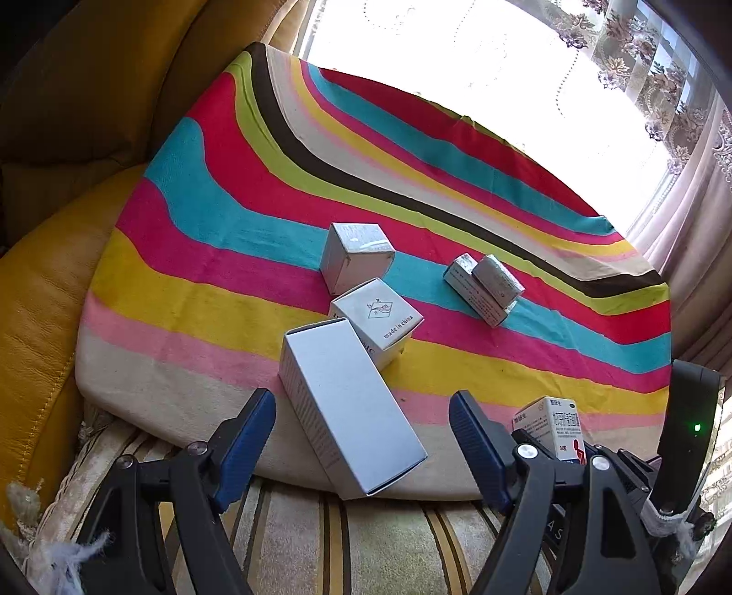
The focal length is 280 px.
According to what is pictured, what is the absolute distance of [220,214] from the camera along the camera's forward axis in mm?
221

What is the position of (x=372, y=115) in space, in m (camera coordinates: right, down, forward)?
(0.021, -0.383, 0.440)

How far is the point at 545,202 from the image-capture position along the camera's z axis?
524 millimetres

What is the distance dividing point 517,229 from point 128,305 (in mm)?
598

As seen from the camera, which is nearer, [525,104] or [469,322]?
[469,322]

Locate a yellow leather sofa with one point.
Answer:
[41,320]

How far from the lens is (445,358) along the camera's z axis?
0.208 m

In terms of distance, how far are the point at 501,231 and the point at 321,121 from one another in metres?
0.351

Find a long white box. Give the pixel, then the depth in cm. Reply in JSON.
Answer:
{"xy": [347, 403], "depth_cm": 12.0}

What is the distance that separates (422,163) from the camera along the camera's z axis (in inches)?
18.97

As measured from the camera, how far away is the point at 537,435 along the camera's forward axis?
0.155m

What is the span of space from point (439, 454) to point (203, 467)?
0.139 metres

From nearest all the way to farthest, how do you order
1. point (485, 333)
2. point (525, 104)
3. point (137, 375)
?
point (137, 375) → point (485, 333) → point (525, 104)

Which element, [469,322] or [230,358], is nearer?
[230,358]

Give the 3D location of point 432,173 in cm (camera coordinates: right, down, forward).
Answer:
(13.7, -27.5, 48.2)

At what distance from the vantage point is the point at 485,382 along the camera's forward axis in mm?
205

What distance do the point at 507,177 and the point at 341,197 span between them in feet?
1.381

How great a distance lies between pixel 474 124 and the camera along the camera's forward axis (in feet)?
1.499

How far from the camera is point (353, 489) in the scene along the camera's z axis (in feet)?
0.343
